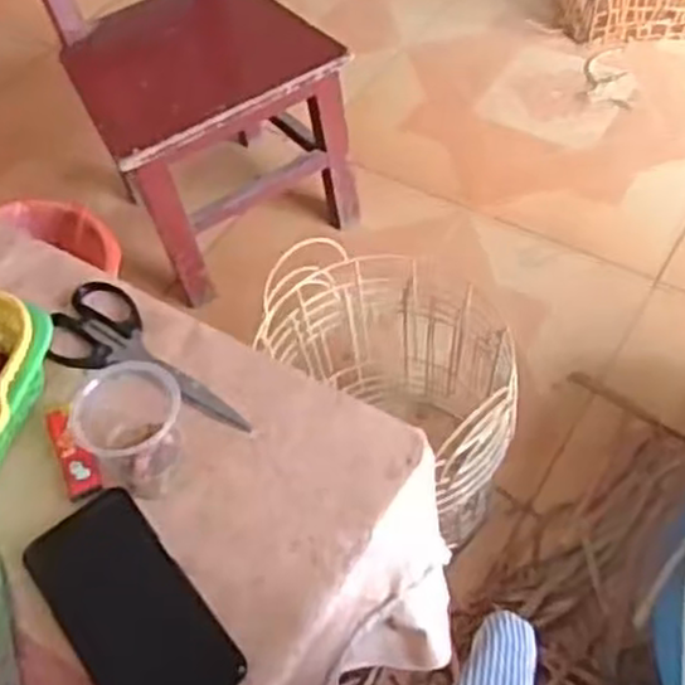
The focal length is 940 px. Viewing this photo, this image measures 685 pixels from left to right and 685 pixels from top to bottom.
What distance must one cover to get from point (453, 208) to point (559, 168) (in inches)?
7.55

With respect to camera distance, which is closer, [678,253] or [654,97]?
[678,253]

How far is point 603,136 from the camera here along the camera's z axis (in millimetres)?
1418

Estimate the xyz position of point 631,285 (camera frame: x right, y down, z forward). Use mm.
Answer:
(402, -79, 1276)

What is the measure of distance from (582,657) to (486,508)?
0.602ft

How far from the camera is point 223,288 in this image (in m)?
1.307

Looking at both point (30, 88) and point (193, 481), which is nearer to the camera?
point (193, 481)

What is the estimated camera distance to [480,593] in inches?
40.33

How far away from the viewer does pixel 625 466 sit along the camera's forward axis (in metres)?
1.082

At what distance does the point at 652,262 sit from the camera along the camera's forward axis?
4.212 feet

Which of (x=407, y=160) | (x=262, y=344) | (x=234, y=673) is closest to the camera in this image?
(x=234, y=673)

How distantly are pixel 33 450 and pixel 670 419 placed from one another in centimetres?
74.4

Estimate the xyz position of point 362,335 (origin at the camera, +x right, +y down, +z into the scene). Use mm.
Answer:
(23, -9, 1062)

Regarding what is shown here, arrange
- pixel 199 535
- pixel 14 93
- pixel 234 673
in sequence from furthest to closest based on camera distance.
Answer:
1. pixel 14 93
2. pixel 199 535
3. pixel 234 673

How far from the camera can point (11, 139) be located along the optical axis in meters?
1.529

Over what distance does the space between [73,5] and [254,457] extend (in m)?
0.812

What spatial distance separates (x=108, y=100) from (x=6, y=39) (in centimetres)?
55.6

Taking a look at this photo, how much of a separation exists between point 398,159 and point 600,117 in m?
0.329

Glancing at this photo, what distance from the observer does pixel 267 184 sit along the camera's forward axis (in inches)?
48.20

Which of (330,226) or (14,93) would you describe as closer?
(330,226)

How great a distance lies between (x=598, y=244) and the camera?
1.315m

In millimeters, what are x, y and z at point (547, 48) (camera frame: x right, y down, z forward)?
(353, -508, 1563)

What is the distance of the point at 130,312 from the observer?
2.482ft
